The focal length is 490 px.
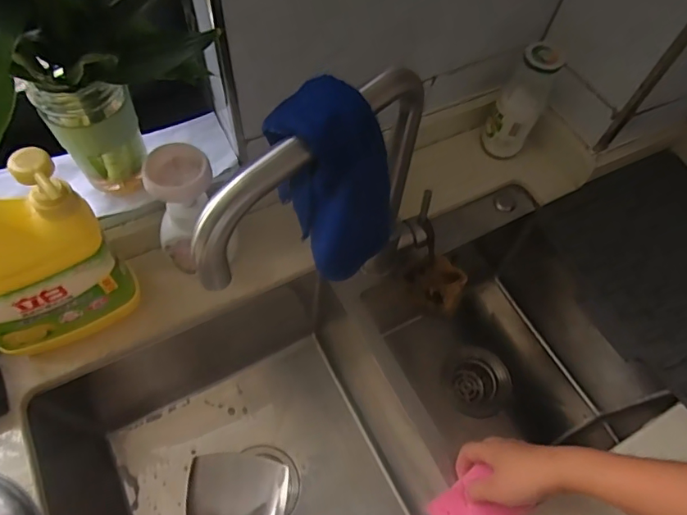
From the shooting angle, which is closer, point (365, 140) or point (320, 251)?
point (365, 140)

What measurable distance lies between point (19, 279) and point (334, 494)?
504 mm

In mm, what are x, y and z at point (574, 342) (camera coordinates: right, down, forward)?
(356, 131, 749)

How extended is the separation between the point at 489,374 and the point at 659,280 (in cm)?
29.5

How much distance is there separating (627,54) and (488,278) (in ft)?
1.336

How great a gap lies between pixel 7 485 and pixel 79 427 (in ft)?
0.546

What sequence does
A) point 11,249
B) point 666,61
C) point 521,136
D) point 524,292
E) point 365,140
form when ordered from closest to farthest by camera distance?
1. point 365,140
2. point 11,249
3. point 666,61
4. point 521,136
5. point 524,292

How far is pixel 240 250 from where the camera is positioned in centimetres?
59.4

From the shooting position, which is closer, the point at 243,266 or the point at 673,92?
the point at 243,266

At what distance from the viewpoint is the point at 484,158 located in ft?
2.413

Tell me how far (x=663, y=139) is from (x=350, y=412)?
0.633m

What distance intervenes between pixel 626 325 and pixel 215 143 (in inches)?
22.12

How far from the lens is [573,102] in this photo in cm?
67.7

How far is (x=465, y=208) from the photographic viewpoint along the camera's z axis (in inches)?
28.68

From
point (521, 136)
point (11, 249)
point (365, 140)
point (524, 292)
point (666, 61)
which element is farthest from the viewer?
point (524, 292)

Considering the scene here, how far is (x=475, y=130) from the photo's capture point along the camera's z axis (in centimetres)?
73.7

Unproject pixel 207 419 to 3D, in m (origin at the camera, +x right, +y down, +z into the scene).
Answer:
(-0.205, 0.244, 0.733)

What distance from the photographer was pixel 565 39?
0.646 m

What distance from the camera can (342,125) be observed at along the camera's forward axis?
30.1cm

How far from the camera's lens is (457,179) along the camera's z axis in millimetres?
728

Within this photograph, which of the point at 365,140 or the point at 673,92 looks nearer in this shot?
the point at 365,140

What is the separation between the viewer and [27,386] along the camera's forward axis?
53.5 centimetres

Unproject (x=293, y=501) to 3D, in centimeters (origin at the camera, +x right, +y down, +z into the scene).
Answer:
(-7.0, 34.5, 68.7)
